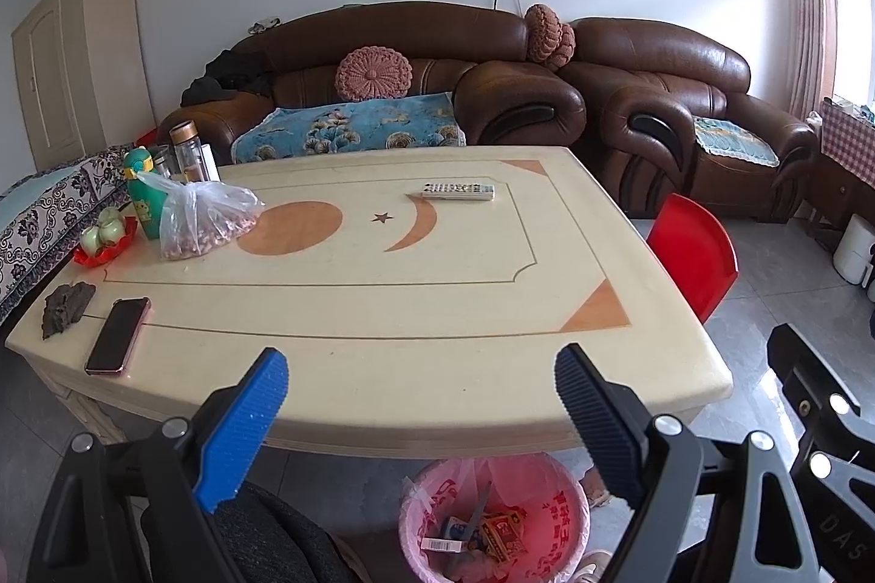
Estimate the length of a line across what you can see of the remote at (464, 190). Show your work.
Real size ≈ 14.0 cm
Endpoints: (422, 190), (494, 191)
Size in the image = sqrt((494 - 422)^2 + (191 - 190)^2) = 72 px
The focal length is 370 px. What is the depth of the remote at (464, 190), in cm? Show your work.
Depth = focal length * real size / size in the image = 370 * 14.0 / 72 = 71.9 cm
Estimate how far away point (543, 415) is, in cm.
34.1
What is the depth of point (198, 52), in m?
1.955
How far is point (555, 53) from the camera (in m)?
1.720
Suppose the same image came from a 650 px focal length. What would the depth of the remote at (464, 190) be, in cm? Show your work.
Depth = focal length * real size / size in the image = 650 * 14.0 / 72 = 126.4 cm
